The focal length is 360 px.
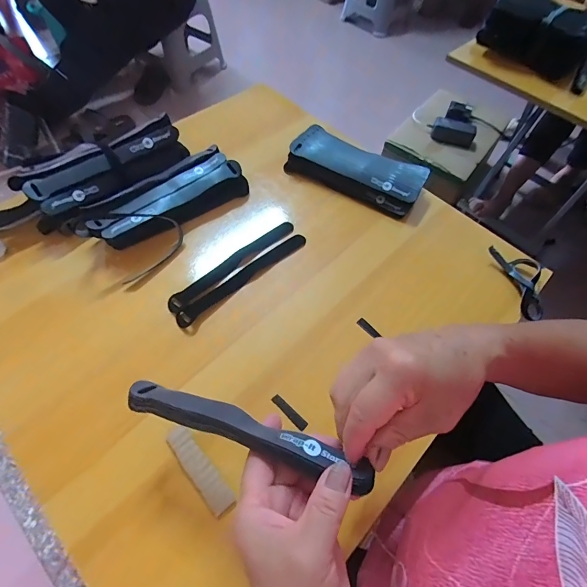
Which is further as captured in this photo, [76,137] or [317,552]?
[76,137]

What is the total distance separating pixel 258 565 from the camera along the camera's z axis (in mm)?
211

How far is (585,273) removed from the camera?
1.070 metres

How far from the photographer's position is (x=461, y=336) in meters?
0.251

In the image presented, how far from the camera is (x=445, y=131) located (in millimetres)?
1113

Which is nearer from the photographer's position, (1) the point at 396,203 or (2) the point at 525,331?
(2) the point at 525,331

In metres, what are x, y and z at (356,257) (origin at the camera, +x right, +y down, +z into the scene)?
(0.087, -0.050, 0.486)

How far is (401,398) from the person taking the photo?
21.7 cm

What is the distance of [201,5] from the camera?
55.20 inches

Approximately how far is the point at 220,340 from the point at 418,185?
347mm

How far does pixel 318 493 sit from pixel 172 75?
1768 mm

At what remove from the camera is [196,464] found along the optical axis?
13.22 inches

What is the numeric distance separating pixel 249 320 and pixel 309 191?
0.741 feet

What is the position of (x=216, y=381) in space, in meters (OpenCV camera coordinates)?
(-0.080, 0.092, 0.376)

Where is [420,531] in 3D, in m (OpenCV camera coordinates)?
(0.099, 0.185, 0.279)

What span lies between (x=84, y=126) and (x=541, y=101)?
1381mm

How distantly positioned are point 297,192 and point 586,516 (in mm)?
450

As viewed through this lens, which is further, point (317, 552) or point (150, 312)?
point (150, 312)

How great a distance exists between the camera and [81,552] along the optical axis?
0.992ft

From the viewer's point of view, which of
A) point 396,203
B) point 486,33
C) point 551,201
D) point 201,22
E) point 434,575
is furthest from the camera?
point 201,22

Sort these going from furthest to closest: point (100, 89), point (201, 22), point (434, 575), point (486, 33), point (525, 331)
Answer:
point (100, 89), point (201, 22), point (486, 33), point (525, 331), point (434, 575)

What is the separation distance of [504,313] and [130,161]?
52.2 cm

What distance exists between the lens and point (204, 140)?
1.821 ft
